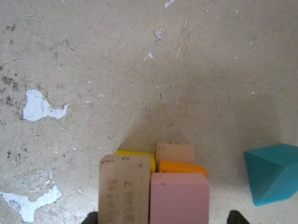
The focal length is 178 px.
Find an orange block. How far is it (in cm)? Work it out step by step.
Location: (181, 167)
Opposite edges: (158, 165), (207, 171)
Span in pixels = sqrt((207 - 158)**2 + (171 - 165)**2) = 49 px
Physical span ~ 3.0 cm
Depth = focal length * physical span / span in pixels = 178 * 3.0 / 49 = 10.9 cm
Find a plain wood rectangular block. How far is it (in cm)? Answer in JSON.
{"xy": [123, 211], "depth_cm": 8.6}
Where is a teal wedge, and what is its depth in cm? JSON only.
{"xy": [279, 175], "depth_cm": 9.9}
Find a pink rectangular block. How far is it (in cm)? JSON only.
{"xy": [178, 211], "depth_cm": 8.7}
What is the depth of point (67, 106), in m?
0.126
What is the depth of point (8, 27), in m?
0.122
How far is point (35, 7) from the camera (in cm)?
12.2
